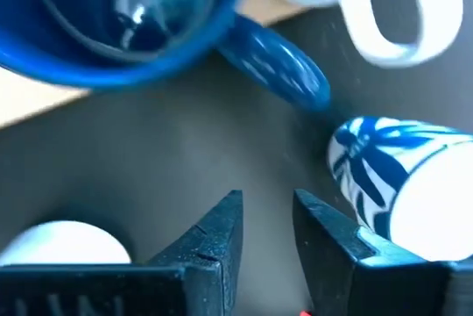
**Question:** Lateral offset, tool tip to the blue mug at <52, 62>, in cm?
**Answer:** Left by 7.1 centimeters.

